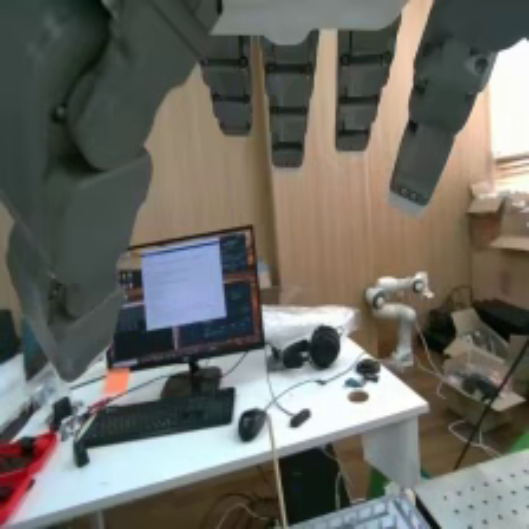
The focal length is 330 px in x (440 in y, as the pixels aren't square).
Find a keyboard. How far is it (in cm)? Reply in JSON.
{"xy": [112, 426], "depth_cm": 94.0}
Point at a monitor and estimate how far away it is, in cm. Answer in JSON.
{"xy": [190, 301], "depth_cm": 109.7}
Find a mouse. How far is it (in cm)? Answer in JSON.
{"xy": [251, 421], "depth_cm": 82.6}
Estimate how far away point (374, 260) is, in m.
2.808
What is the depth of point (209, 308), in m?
1.096
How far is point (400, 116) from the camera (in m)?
2.790
